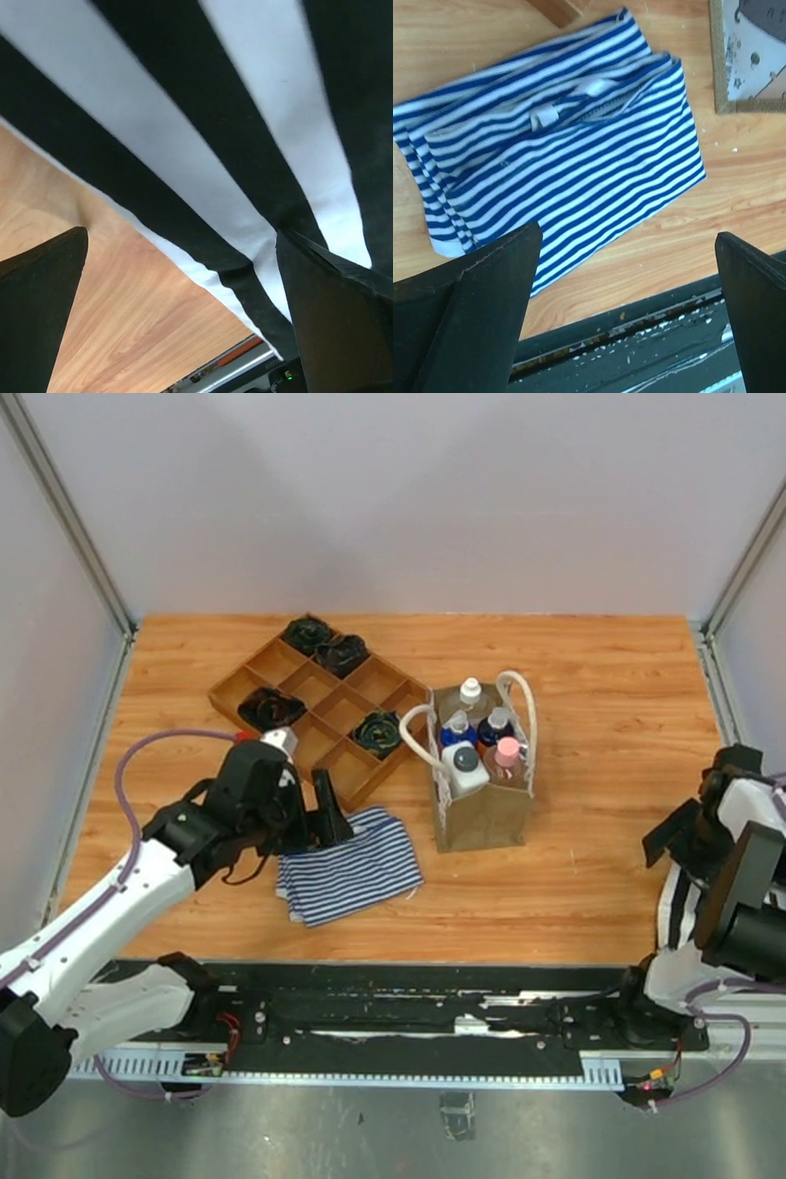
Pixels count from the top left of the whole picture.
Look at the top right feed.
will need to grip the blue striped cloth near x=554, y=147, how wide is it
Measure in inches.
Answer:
Roughly 8.4 in.
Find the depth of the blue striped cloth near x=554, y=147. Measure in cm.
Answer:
Roughly 23.9 cm.
